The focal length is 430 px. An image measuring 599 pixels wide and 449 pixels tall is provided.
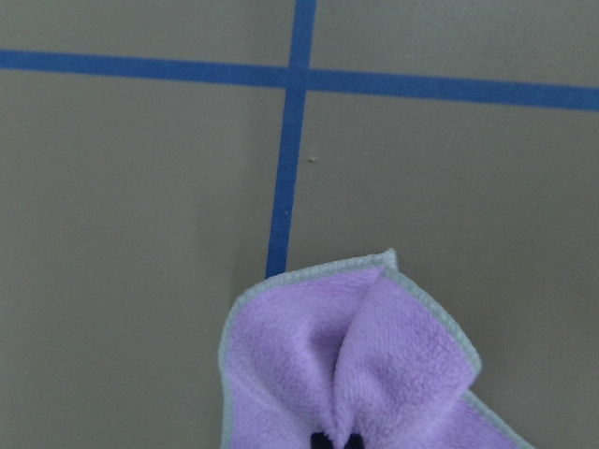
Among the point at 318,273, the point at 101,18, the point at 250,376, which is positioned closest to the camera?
the point at 250,376

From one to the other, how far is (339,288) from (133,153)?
0.425ft

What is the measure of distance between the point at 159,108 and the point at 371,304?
0.146 metres

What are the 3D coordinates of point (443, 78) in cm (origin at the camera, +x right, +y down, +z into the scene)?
(6.7, -6.8, 20.3)

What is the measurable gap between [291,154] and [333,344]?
0.094 metres

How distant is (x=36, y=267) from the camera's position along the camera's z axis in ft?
0.800

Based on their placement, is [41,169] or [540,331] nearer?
[540,331]

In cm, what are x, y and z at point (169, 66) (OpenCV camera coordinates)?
(-6.8, -8.1, 22.4)

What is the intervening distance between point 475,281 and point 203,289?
13.7 centimetres

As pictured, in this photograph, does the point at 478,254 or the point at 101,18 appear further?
the point at 101,18

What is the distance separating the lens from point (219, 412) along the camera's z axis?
0.231 meters

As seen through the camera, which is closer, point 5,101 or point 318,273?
point 318,273

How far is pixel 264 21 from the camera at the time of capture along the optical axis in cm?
21.5

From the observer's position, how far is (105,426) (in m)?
0.242

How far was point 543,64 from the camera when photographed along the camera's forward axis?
0.195m

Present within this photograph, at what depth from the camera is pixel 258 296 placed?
19.8 centimetres

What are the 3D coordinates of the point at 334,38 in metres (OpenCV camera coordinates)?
(0.016, -0.090, 0.210)

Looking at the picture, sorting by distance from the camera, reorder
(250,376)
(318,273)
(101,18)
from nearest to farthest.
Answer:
(250,376) → (318,273) → (101,18)

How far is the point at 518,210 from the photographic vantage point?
201mm

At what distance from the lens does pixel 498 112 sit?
20.0 cm

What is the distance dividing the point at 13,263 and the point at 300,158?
0.576 feet

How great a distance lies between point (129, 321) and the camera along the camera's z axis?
23.6 cm

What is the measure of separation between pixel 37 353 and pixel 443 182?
24.1 cm
